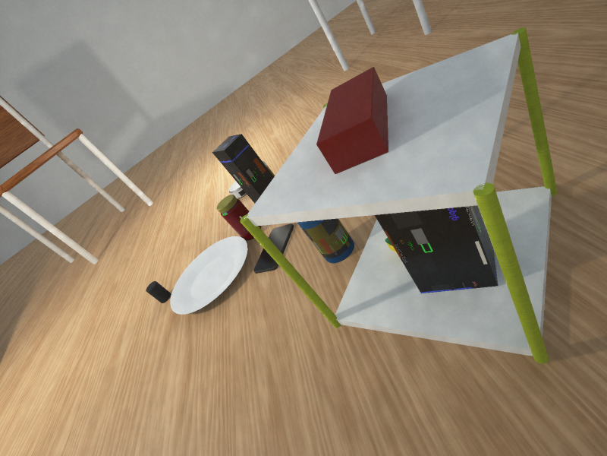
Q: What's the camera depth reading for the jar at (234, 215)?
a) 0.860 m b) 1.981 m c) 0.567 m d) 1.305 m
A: a
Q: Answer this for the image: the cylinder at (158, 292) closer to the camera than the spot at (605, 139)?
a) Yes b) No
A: b
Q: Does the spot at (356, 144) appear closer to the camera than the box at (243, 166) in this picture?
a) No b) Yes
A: b
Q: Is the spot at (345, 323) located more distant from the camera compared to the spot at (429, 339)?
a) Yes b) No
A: a
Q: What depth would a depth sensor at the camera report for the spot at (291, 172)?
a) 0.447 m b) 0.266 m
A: a
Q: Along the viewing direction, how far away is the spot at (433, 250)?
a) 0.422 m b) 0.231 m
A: a
